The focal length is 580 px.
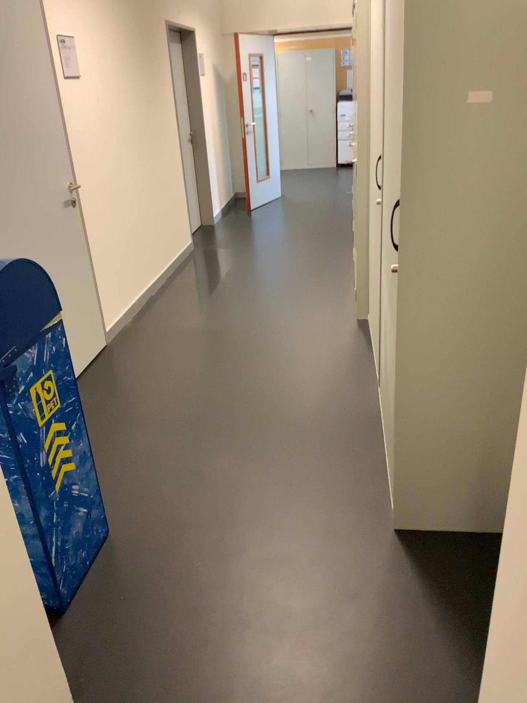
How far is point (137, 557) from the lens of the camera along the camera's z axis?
2.05m

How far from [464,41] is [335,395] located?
1.87 m

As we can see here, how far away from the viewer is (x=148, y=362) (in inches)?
138

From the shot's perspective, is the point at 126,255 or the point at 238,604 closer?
the point at 238,604

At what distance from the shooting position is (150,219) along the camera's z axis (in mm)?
4668

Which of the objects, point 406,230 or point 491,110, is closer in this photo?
point 491,110

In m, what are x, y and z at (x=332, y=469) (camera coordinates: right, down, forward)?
(0.29, 0.53, 2.44)

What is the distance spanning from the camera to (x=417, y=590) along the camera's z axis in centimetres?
183

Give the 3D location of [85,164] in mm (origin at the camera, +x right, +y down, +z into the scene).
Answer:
(-1058, -1068, 3477)

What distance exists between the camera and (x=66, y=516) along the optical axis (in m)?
1.83

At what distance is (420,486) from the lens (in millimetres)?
2016

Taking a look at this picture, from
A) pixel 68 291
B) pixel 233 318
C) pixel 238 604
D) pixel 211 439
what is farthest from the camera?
pixel 233 318

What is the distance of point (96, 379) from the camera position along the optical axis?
11.0 ft

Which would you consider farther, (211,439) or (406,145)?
(211,439)

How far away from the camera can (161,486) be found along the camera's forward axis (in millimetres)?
2398

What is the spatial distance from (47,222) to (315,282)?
7.43 ft

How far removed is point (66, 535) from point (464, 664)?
48.1 inches

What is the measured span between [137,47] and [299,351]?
2.72 meters

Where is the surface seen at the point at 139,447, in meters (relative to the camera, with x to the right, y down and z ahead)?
(-0.56, 0.47, 2.66)

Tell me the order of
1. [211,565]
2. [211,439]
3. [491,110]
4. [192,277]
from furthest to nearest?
[192,277]
[211,439]
[211,565]
[491,110]

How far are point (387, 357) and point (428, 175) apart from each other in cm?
65

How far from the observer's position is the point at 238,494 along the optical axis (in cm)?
233

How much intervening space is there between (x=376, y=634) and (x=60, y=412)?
1.16 meters
